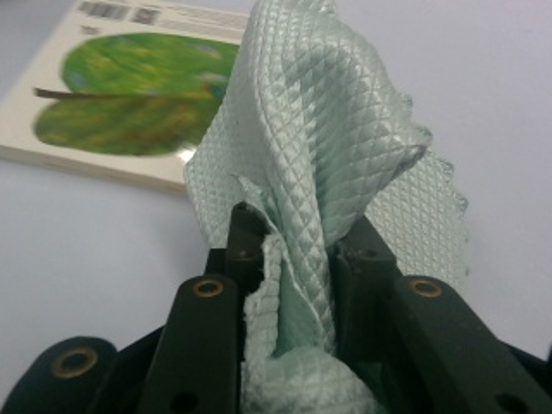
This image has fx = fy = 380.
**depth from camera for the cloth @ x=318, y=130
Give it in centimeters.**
Roughly 8.9 centimeters.

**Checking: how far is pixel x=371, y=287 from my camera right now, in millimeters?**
Roughly 75 millimeters.

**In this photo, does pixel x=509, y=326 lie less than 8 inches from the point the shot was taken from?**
Yes.

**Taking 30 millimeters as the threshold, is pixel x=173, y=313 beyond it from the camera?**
Yes.

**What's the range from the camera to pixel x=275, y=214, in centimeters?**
Roughly 8.7 centimeters.

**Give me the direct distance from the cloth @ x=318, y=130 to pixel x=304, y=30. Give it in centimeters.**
Roughly 2.4 centimeters.

